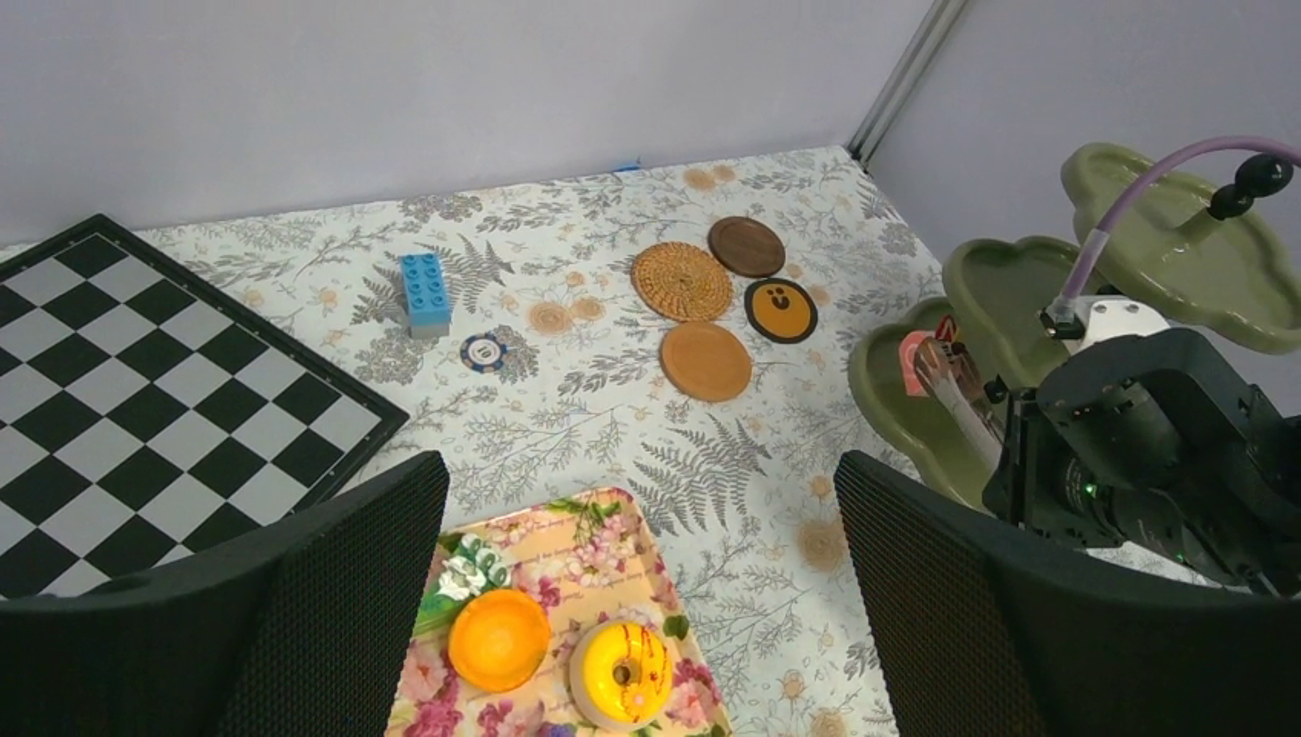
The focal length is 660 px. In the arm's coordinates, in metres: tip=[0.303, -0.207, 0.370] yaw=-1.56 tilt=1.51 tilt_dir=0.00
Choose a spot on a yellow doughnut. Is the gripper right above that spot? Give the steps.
Yellow doughnut: pixel (620, 664)
Going straight down, the gripper lands at: (512, 716)
Gap right in the image ≈ 0.066 m
Gap up in the image ≈ 0.032 m
Image right, in the arm's axes = (cos(yaw), sin(yaw)) = (cos(-1.56), sin(-1.56)) = (0.011, -1.000)
Image up, in the arm's axes = (-sin(yaw), cos(yaw)) = (1.000, 0.011)
Move = gap right · image right + gap up · image up = 0.066 · (0.011, -1.000) + 0.032 · (1.000, 0.011) = (0.033, -0.066) m
Goal = tip + move = (0.303, -0.207) + (0.033, -0.066) = (0.336, -0.273) m
Distance to move = √(0.033² + (-0.066)²) = 0.074 m
Lined up (within 0.02 m)? 0.074 ≥ 0.02, so no
